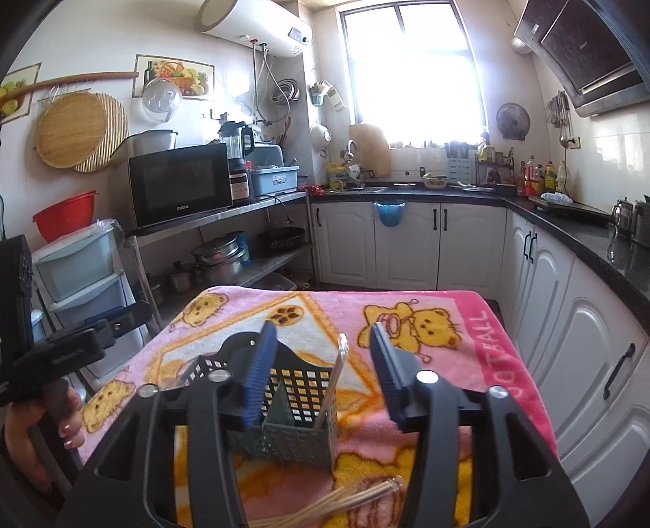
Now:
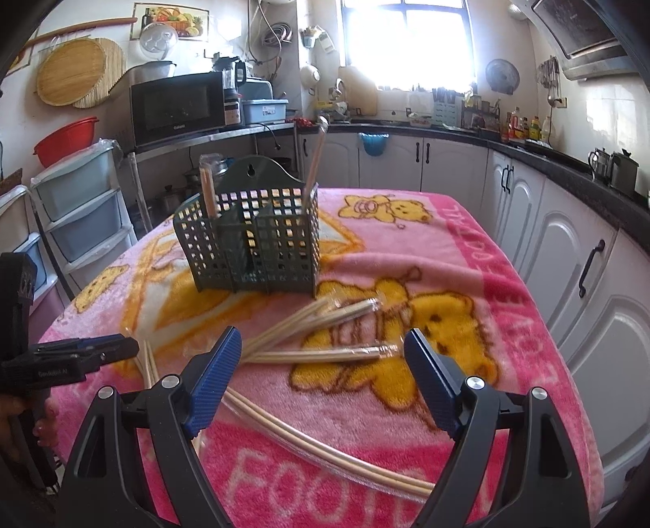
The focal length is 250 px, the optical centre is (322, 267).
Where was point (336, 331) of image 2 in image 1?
[353, 514]
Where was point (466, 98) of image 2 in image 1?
[480, 151]
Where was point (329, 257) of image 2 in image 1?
[348, 419]
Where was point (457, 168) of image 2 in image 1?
[476, 233]
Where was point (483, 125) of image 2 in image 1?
[498, 179]
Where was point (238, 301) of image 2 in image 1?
[253, 472]
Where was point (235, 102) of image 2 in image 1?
[242, 174]
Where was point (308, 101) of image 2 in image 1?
[319, 164]
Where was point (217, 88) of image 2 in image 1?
[222, 163]
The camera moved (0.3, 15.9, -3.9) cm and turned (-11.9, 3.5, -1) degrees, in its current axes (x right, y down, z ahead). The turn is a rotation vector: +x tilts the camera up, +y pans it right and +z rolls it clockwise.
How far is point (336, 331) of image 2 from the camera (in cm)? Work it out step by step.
In image 1: (353, 514)
Lens distortion: too large to triangulate
Estimated depth: about 25.7 cm
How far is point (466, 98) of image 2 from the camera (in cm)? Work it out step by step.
In image 1: (480, 151)
Lens distortion: too large to triangulate
Estimated depth: about 130.5 cm
